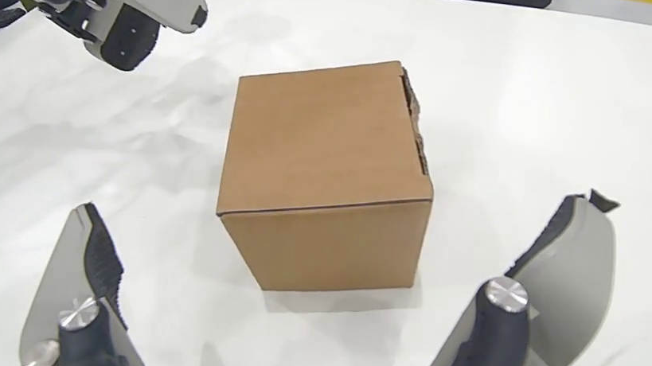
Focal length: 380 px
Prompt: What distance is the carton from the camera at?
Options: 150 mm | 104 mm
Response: 150 mm

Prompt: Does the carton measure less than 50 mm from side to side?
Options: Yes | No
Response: No

